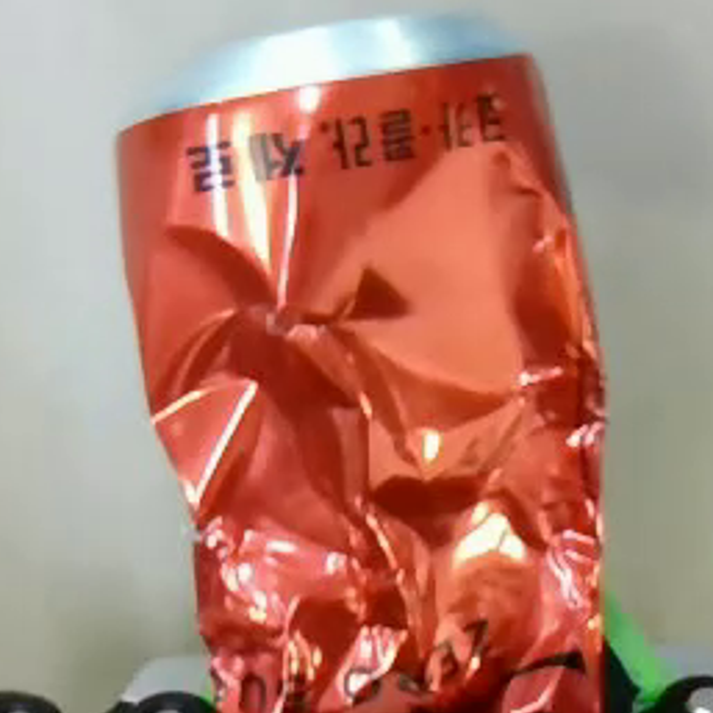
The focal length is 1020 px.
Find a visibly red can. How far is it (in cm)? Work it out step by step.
Pixel: (364, 314)
Opposite edges: (196, 517), (601, 447)
Size in the image = √((601 − 196)² + (517 − 447)²) = 411 px
Real size ≈ 4.2 cm
Depth = focal length × real size ÷ size in the image = 1020 × 4.2 ÷ 411 = 10.4 cm
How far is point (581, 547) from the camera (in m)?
0.102
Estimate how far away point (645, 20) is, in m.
0.147
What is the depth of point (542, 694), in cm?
10.0
